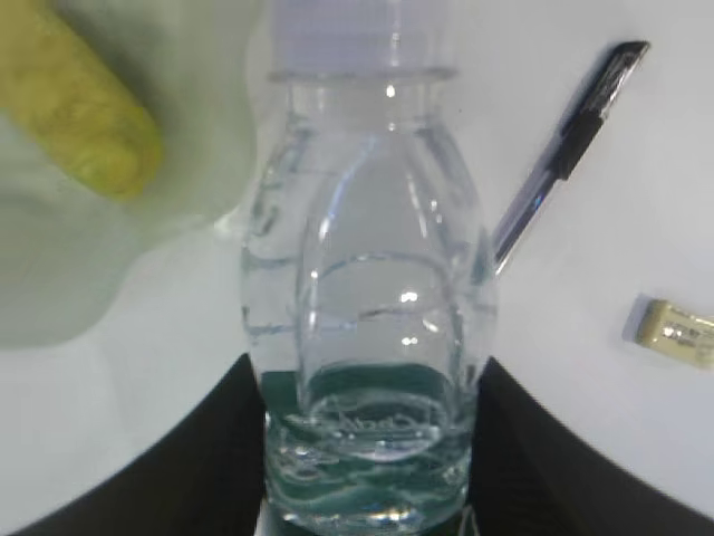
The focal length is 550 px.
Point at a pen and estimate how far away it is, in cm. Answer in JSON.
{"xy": [557, 168], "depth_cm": 23.9}
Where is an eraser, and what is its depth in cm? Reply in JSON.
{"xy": [671, 331], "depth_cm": 24.5}
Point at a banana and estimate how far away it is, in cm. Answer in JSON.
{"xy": [79, 101], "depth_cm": 17.4}
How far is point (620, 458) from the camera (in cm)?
25.8
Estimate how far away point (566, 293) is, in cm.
24.9
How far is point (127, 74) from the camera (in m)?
0.216
